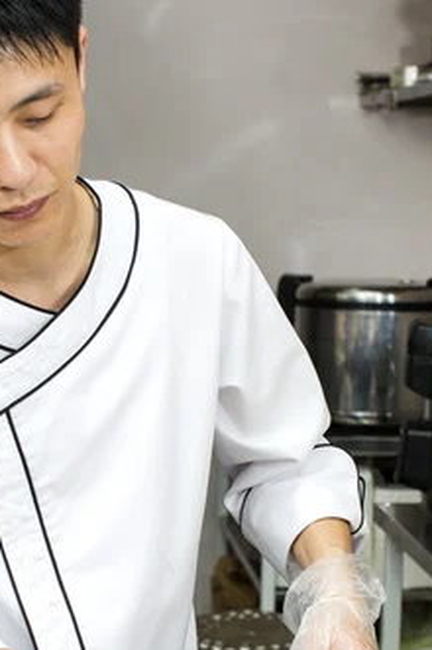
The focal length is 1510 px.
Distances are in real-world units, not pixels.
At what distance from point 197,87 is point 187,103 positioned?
5 centimetres

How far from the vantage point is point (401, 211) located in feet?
14.9

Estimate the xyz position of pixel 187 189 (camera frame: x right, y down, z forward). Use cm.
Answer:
(-8, -39, 441)

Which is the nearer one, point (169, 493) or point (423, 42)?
point (169, 493)

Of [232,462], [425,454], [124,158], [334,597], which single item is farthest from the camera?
[124,158]

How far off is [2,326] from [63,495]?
18 centimetres

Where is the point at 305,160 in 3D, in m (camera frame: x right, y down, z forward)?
(0.26, -0.48, 4.46)

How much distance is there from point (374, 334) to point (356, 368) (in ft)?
0.31

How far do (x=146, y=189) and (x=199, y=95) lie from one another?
0.31 m

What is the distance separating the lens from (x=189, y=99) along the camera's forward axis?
4.40 m

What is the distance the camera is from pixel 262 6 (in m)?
4.41

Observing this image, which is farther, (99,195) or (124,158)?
(124,158)

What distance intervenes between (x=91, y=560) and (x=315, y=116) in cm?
307

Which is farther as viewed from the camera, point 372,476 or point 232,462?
point 372,476

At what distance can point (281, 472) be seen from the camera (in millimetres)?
1687

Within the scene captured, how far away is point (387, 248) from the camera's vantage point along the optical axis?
4.53m

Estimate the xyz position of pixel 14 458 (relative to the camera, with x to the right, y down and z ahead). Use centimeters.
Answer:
(-20, 13, 151)

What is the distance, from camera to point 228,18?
14.4 feet

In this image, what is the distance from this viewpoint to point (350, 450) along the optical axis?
3.57 meters

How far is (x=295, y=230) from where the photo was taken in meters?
4.46

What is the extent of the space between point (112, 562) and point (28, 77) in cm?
50

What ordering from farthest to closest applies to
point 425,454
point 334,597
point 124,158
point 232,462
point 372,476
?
1. point 124,158
2. point 372,476
3. point 425,454
4. point 232,462
5. point 334,597

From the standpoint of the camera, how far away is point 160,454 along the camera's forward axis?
1.58m
